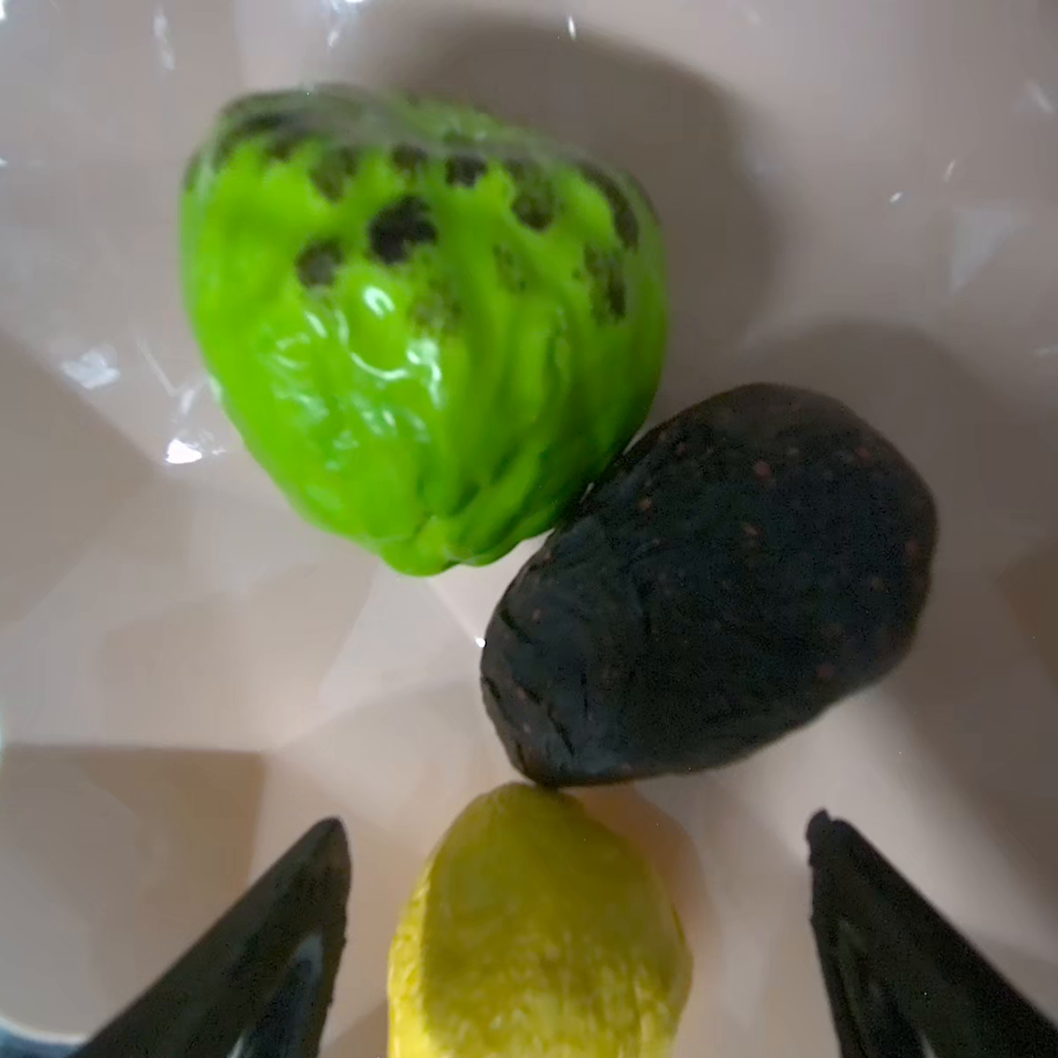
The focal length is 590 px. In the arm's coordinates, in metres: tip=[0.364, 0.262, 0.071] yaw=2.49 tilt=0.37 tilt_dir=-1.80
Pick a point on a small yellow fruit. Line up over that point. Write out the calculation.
Small yellow fruit: pixel (538, 924)
Where the gripper would land: (599, 822)
Error right in the image ≈ -0.008 m
Error up in the image ≈ -0.009 m
Image right, in the arm's axes = (cos(yaw), sin(yaw)) = (cos(2.49), sin(2.49)) = (-0.795, 0.606)
Image up, in the arm's axes = (-sin(yaw), cos(yaw)) = (-0.606, -0.795)
Move = error right × image right + error up × image up = -0.008 × (-0.795, 0.606) + (-0.009) × (-0.606, -0.795) = (0.012, 0.002) m
New position = tip + move = (0.364, 0.262) + (0.012, 0.002) = (0.376, 0.264) m
Distance to move = √(0.012² + 0.002²) = 0.012 m
Lined up to begin with (within 0.02 m)? 0.012 < 0.02, so yes
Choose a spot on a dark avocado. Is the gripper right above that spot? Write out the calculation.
Dark avocado: pixel (704, 631)
Where the gripper would land: (599, 822)
Error right in the image ≈ 0.016 m
Error up in the image ≈ 0.038 m
Image right, in the arm's axes = (cos(yaw), sin(yaw)) = (cos(2.49), sin(2.49)) = (-0.795, 0.606)
Image up, in the arm's axes = (-sin(yaw), cos(yaw)) = (-0.606, -0.795)
Move = error right × image right + error up × image up = 0.016 × (-0.795, 0.606) + 0.038 × (-0.606, -0.795) = (-0.036, -0.021) m
New position = tip + move = (0.364, 0.262) + (-0.036, -0.021) = (0.328, 0.241) m
Distance to move = √((-0.036)² + (-0.021)²) = 0.042 m
Lined up (within 0.02 m)? 0.042 ≥ 0.02, so no
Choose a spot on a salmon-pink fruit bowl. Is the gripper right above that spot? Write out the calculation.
Salmon-pink fruit bowl: pixel (135, 567)
Where the gripper would land: (599, 822)
Error right in the image ≈ -0.102 m
Error up in the image ≈ 0.035 m
Image right, in the arm's axes = (cos(yaw), sin(yaw)) = (cos(2.49), sin(2.49)) = (-0.795, 0.606)
Image up, in the arm's axes = (-sin(yaw), cos(yaw)) = (-0.606, -0.795)
Move = error right × image right + error up × image up = -0.102 × (-0.795, 0.606) + 0.035 × (-0.606, -0.795) = (0.060, -0.090) m
New position = tip + move = (0.364, 0.262) + (0.060, -0.090) = (0.424, 0.172) m
Distance to move = √(0.060² + (-0.090)²) = 0.108 m
Lined up (within 0.02 m)? 0.108 ≥ 0.02, so no
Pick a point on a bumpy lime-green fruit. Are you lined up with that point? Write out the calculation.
Bumpy lime-green fruit: pixel (419, 338)
Where the gripper would land: (599, 822)
Error right in the image ≈ -0.016 m
Error up in the image ≈ 0.072 m
Image right, in the arm's axes = (cos(yaw), sin(yaw)) = (cos(2.49), sin(2.49)) = (-0.795, 0.606)
Image up, in the arm's axes = (-sin(yaw), cos(yaw)) = (-0.606, -0.795)
Move = error right × image right + error up × image up = -0.016 × (-0.795, 0.606) + 0.072 × (-0.606, -0.795) = (-0.031, -0.067) m
New position = tip + move = (0.364, 0.262) + (-0.031, -0.067) = (0.333, 0.195) m
Distance to move = √((-0.031)² + (-0.067)²) = 0.074 m
Lined up (within 0.02 m)? 0.074 ≥ 0.02, so no
